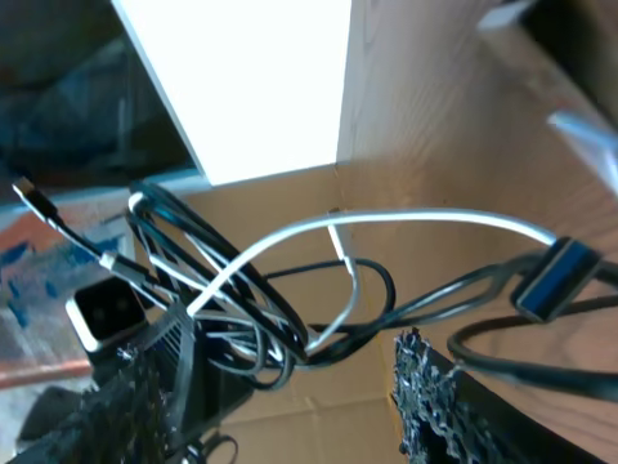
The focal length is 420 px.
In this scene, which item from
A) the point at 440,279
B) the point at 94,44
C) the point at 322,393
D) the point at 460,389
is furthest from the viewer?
the point at 94,44

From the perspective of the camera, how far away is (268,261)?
1037 millimetres

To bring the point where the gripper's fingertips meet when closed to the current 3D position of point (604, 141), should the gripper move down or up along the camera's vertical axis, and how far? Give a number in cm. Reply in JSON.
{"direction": "up", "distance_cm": 8.1}

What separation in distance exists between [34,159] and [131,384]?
4.307 ft

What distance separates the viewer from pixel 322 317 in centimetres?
99.4

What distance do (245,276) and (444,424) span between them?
97mm

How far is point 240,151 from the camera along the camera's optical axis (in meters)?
1.029

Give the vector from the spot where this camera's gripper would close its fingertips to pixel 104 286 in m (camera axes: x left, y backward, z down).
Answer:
(0.132, -0.183, 0.004)

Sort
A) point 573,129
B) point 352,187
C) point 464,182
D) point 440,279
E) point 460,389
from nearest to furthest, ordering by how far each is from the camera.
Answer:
1. point 460,389
2. point 573,129
3. point 464,182
4. point 440,279
5. point 352,187

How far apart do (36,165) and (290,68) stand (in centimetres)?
82.0

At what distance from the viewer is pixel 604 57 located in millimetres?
220

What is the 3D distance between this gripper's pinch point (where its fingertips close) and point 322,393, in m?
0.928

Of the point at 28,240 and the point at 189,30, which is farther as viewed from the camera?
the point at 28,240

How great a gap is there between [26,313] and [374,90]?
1.026 m

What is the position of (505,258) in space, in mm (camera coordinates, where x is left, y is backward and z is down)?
(-152, -345, 21)

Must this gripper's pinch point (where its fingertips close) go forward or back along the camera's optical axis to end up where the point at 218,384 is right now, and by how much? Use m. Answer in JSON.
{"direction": "forward", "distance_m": 0.140}

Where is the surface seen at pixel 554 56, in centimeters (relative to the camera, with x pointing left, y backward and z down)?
(-13.8, -25.2, -10.0)

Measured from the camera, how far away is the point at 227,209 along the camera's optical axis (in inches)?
43.38

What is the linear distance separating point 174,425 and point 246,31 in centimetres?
64.3

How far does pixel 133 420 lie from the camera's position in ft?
0.243

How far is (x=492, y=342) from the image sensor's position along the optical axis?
395 millimetres

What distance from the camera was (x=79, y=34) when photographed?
1.019 meters

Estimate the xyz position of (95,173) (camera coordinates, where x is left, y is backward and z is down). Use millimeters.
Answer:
(601, -1117, -165)

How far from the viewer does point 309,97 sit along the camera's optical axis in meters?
0.876

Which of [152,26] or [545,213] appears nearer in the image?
[545,213]

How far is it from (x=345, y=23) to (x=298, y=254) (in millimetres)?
533
